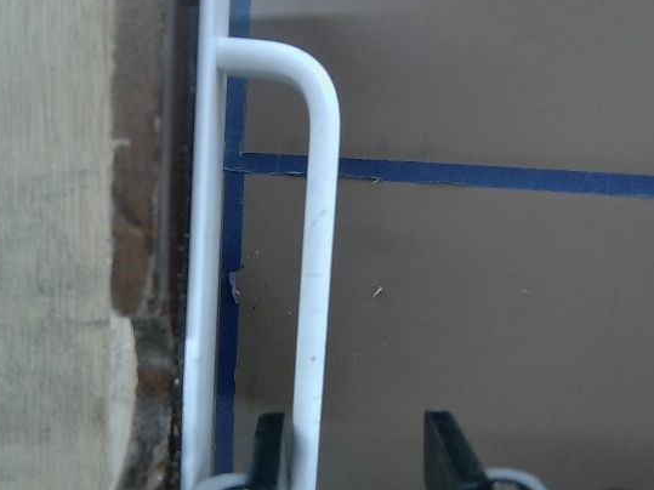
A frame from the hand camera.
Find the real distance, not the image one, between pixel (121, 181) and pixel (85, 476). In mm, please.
116 mm
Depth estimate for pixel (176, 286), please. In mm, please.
128 mm
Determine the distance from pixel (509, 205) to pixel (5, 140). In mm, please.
204 mm
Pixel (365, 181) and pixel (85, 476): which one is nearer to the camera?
Pixel (85, 476)
